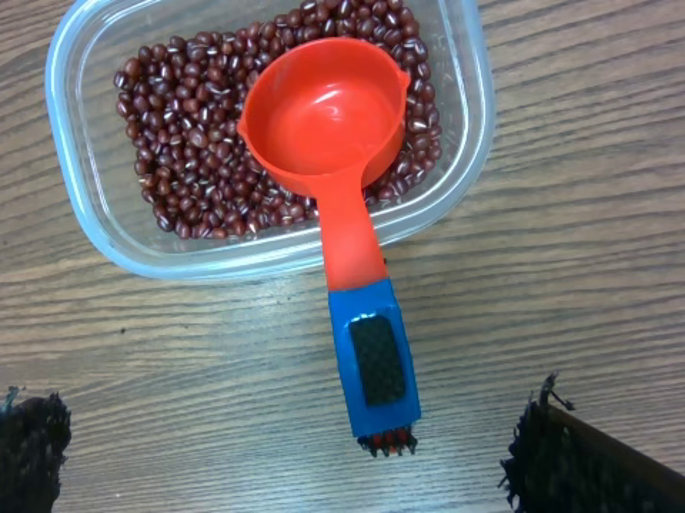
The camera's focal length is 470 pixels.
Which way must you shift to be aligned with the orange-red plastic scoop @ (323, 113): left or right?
right
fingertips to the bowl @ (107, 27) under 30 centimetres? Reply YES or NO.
YES
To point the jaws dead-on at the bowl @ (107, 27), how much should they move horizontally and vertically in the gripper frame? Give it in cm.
7.4 to the left / 7.7 up
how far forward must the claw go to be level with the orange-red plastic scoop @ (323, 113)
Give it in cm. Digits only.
13.8
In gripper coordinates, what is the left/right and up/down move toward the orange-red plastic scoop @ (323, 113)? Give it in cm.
1.1 to the right / 4.3 up
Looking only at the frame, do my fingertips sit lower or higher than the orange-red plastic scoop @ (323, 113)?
lower
